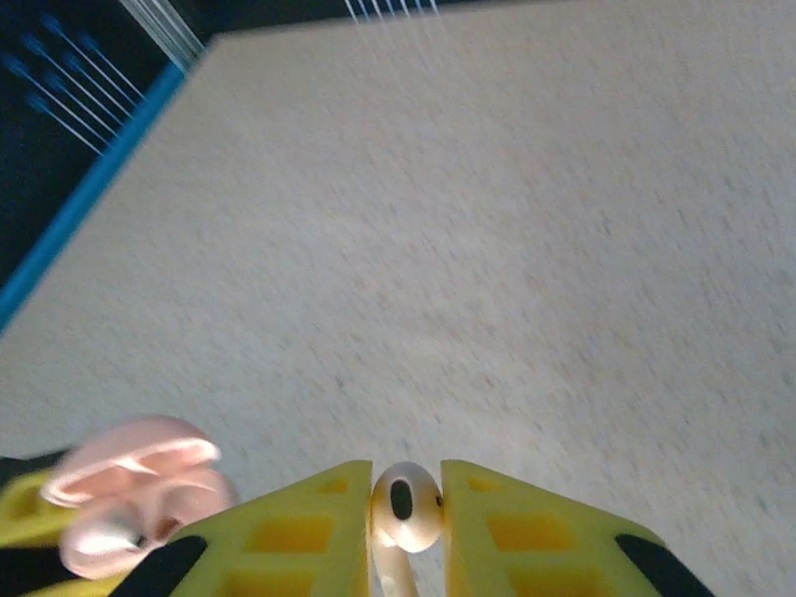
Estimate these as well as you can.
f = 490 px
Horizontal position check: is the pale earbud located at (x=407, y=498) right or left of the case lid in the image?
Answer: Right.
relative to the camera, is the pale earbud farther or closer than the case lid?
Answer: Closer.
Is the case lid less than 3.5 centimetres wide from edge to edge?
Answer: Yes.
